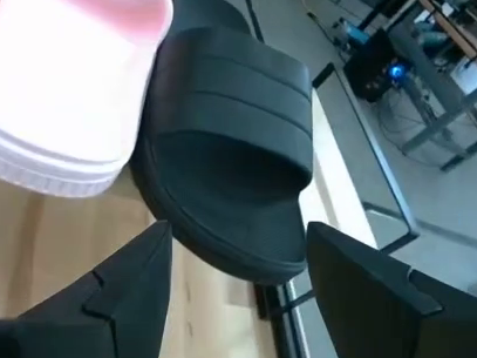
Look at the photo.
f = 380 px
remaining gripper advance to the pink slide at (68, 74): 10.0cm.
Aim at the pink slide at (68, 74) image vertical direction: Up.
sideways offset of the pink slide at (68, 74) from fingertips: 8.3cm to the left.
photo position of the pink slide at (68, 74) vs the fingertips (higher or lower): Higher.
